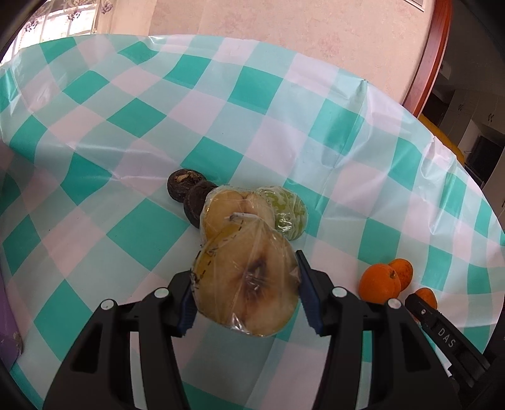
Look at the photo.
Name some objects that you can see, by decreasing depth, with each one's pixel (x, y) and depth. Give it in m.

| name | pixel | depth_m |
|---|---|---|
| dark brown dried fruit | [179, 183] | 0.177 |
| green wrapped fruit | [291, 213] | 0.173 |
| dark brown dried fruit | [194, 202] | 0.160 |
| orange fruit | [403, 267] | 0.152 |
| orange fruit | [380, 283] | 0.137 |

